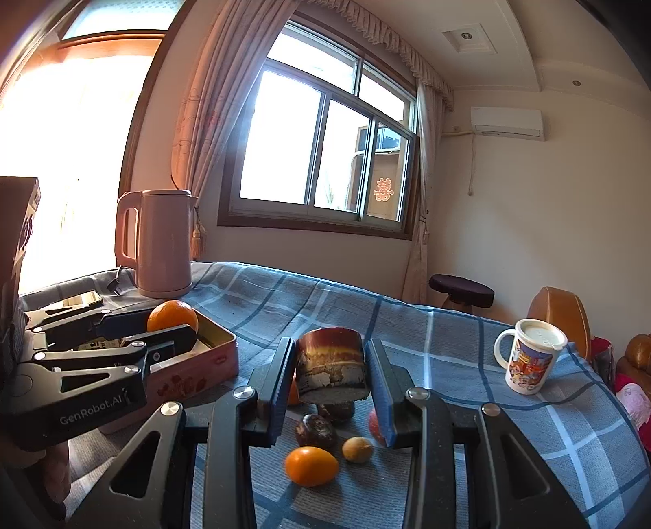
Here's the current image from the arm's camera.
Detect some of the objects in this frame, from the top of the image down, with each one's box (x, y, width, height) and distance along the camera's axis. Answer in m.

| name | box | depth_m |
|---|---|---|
| pink curtain | [401, 83, 44, 221] | 1.851 |
| pink electric kettle | [115, 190, 82, 109] | 0.438 |
| dark round stool | [429, 274, 65, 40] | 1.763 |
| dark brown chestnut | [317, 401, 38, 23] | 0.218 |
| red fruit | [368, 407, 18, 39] | 0.199 |
| dark brown chestnut | [295, 414, 43, 35] | 0.186 |
| brown nut | [342, 437, 32, 26] | 0.174 |

